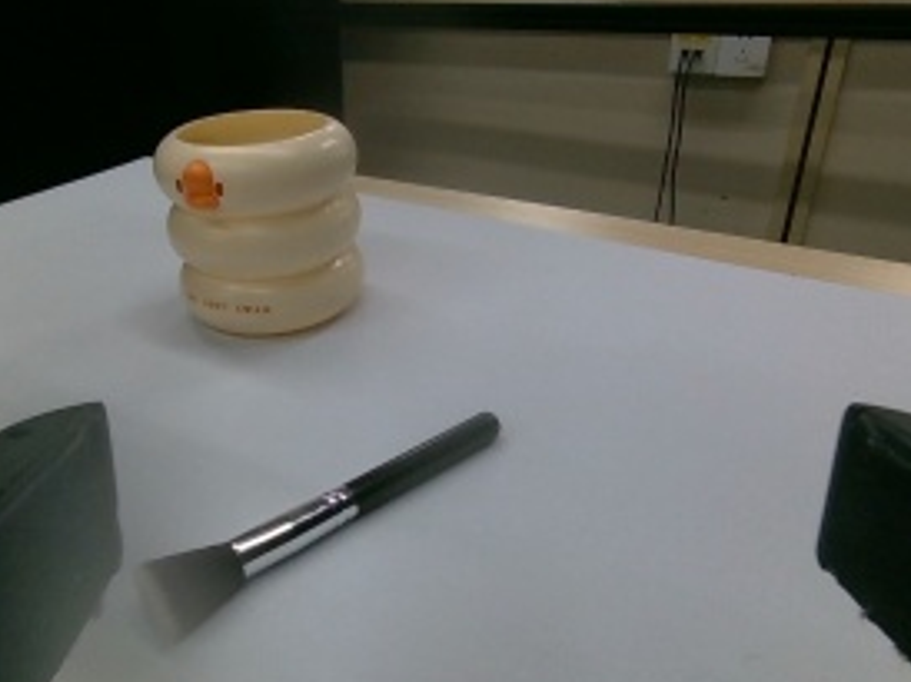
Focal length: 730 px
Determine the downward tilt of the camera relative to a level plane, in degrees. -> Around 29 degrees.
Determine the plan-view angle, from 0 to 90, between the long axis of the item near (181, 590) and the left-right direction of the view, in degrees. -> Around 40 degrees.
